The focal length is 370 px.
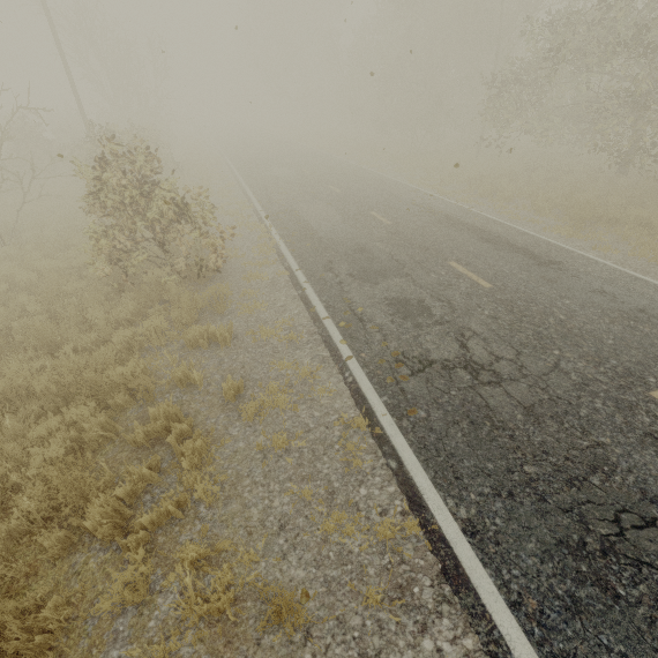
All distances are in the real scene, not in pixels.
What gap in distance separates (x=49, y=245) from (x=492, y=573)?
46.5 ft

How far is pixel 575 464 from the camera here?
4.33 meters

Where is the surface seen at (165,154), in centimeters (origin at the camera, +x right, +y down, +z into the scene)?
(-918, -977, 2044)

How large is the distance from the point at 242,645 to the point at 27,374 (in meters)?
5.20

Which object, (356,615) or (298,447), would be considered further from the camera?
(298,447)

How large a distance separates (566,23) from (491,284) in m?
10.5

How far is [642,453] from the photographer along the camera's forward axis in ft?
14.5

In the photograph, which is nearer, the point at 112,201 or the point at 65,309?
the point at 112,201

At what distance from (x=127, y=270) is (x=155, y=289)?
831mm

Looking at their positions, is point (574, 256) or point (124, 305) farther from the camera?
point (574, 256)

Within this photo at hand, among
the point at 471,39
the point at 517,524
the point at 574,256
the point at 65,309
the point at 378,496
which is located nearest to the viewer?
the point at 517,524

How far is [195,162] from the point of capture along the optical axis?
23.7m

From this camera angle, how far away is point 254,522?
4.03m

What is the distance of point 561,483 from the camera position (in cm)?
414

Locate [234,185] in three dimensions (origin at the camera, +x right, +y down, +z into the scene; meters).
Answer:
(-5.02, -7.59, 19.45)

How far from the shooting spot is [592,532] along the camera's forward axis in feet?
12.1

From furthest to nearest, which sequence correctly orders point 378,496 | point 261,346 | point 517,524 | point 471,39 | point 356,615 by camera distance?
point 471,39
point 261,346
point 378,496
point 517,524
point 356,615

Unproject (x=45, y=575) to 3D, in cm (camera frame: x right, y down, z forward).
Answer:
(-295, 256, 369)

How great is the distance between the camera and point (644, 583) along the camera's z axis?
10.9 feet

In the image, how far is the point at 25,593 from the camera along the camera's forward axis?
3.59 meters

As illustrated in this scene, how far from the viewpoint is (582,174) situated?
16955mm

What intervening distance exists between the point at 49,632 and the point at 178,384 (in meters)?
3.18
